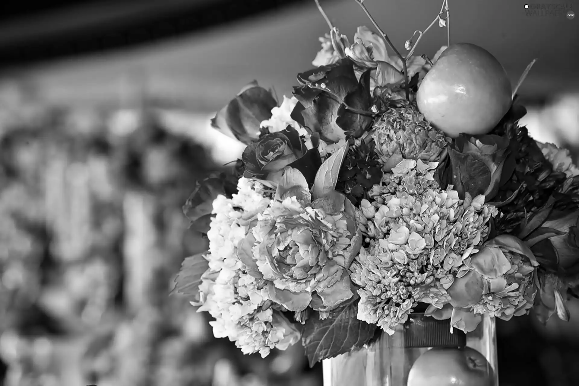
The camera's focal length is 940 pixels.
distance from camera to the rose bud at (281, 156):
75 cm
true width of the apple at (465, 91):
7 cm
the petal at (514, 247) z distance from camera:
73 cm
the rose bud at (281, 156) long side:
6 cm
